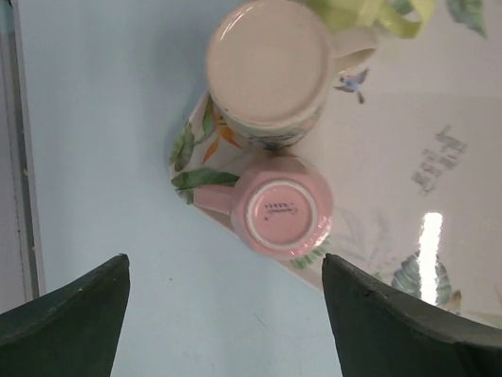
Moving the floral tray at <419, 141> away from the photo's centre by pushing: which side is the pusher on, right or left? Format: JSON
Answer:
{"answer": "left"}
Rotate the picture 90 degrees anticlockwise: which edge, bottom or top, is the floral tray at <419, 141> now closer to? Format: JSON
Answer:
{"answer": "top"}
